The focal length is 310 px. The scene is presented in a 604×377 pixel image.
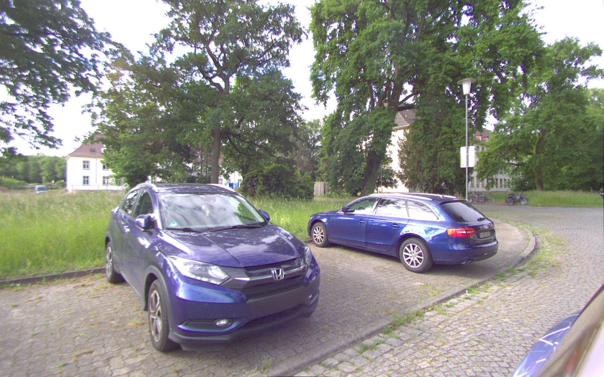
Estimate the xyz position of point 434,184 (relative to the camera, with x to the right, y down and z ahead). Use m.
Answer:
(17.84, -0.07, 40.66)

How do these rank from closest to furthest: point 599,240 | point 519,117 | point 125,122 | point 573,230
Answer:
point 599,240 < point 573,230 < point 125,122 < point 519,117

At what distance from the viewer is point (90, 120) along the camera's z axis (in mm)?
44620

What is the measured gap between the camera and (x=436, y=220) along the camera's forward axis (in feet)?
18.9

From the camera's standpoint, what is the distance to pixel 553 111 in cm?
4230

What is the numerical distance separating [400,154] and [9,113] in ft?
136

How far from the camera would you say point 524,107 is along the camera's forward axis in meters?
46.6

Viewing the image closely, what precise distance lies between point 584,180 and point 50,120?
72.3 m

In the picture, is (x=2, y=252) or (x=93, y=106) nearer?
(x=2, y=252)

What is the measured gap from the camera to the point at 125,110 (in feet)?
142

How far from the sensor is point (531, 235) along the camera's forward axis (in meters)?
9.70

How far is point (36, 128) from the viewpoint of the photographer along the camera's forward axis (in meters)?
22.3

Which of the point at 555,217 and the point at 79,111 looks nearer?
the point at 555,217

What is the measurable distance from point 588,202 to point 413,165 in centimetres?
1782

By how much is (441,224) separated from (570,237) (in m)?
7.40

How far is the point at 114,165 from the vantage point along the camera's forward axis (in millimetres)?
45205

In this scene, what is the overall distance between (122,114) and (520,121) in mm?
57258

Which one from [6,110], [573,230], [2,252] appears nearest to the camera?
[2,252]

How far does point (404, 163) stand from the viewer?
142 feet

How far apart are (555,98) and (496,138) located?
9233mm

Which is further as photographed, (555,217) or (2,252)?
(555,217)

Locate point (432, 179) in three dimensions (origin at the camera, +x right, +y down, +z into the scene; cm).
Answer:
(1680, -69, 3892)

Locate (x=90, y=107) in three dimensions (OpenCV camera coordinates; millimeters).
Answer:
(-29488, -10596, 44356)
